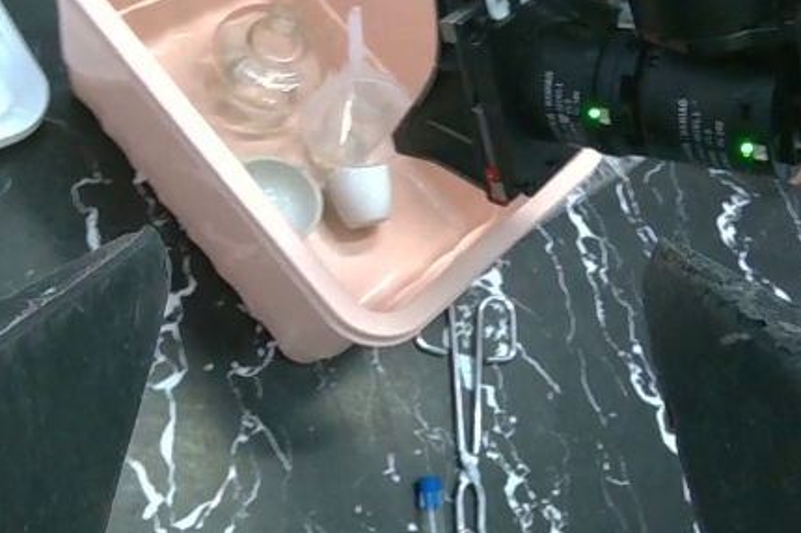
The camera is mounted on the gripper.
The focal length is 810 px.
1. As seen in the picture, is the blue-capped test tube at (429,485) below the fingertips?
Yes.
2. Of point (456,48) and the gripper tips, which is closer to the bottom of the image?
The gripper tips are nearer the bottom of the image than point (456,48).
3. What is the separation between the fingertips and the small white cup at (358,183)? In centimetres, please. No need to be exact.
It's 38 centimetres.
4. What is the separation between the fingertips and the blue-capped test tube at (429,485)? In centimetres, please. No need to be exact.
It's 37 centimetres.
